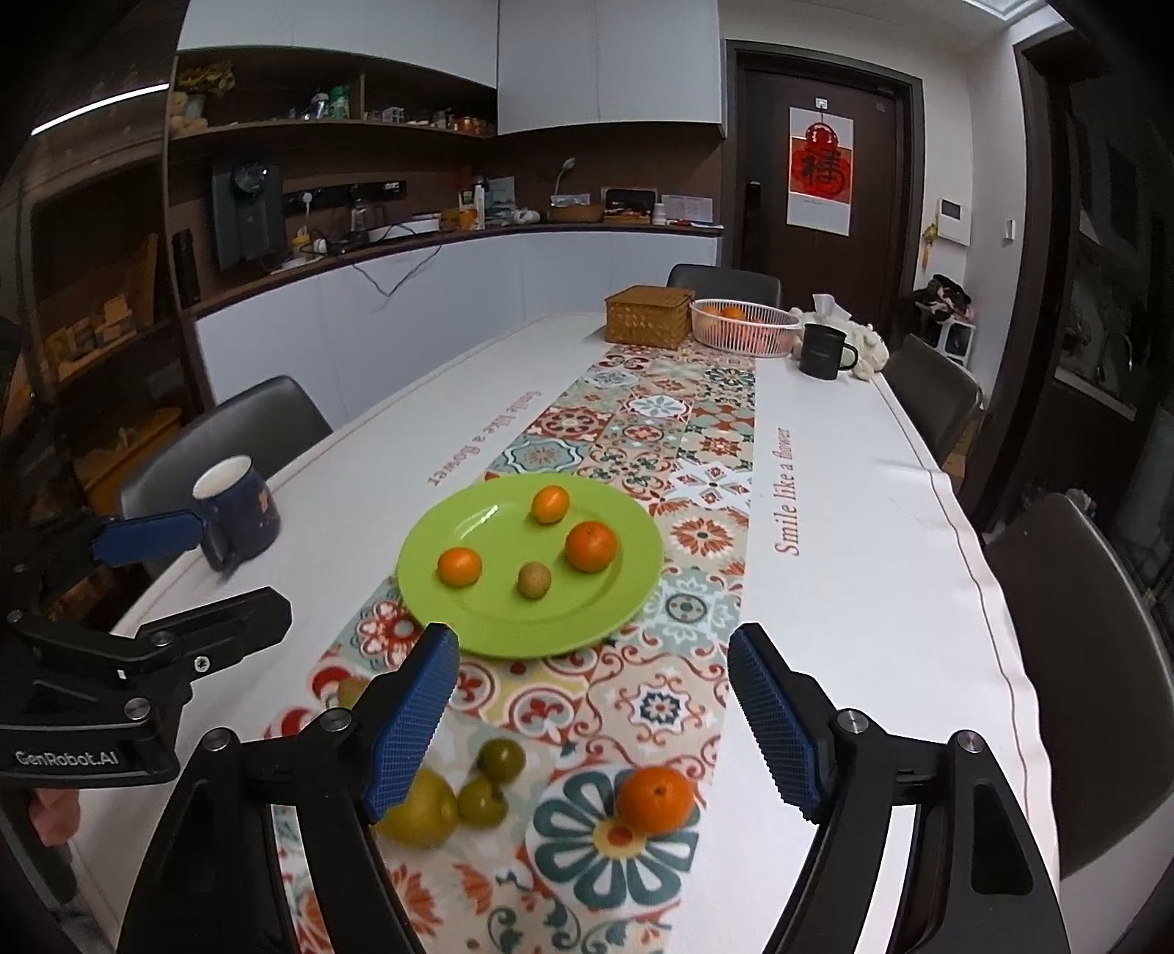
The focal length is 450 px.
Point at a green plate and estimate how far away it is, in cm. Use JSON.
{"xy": [441, 588], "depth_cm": 33.8}
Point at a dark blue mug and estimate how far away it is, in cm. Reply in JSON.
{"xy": [239, 508], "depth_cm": 34.3}
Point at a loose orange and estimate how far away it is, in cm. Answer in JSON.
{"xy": [655, 798], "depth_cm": 19.0}
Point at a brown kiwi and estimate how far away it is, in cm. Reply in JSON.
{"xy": [534, 580], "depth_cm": 33.0}
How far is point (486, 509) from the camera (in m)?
0.420
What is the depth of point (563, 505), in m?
0.406
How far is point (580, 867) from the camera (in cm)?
18.3
